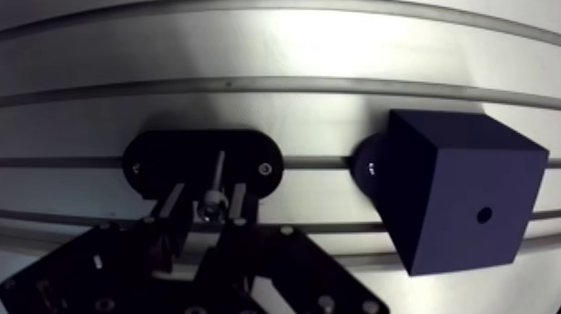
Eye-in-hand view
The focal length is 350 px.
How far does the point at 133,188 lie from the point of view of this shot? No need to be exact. 213 mm.
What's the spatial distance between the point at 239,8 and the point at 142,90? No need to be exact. 80 mm.
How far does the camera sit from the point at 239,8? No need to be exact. 188 mm.
